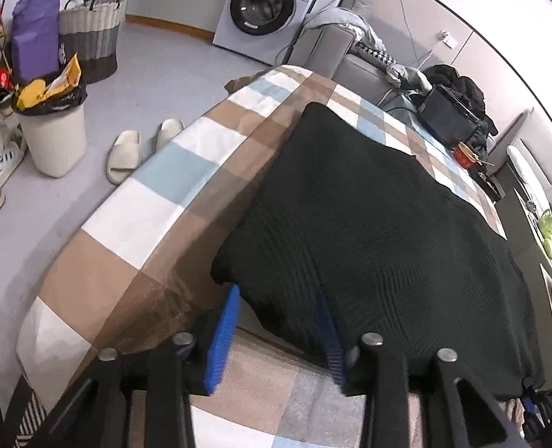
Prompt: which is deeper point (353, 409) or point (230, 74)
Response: point (230, 74)

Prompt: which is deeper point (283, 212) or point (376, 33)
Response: point (376, 33)

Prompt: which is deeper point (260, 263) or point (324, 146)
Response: point (324, 146)

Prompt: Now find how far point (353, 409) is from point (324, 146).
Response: 291mm

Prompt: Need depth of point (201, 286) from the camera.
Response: 181mm

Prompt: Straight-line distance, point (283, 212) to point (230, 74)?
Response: 1646mm

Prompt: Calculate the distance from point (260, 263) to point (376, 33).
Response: 2253mm

